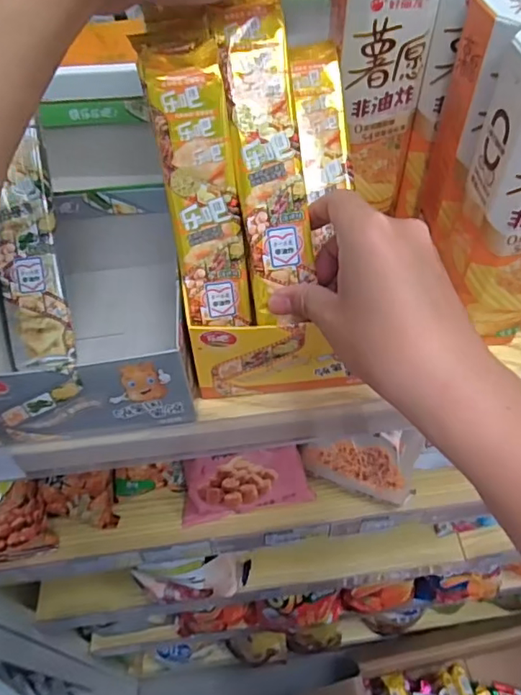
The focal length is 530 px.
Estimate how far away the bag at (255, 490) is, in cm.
54.5
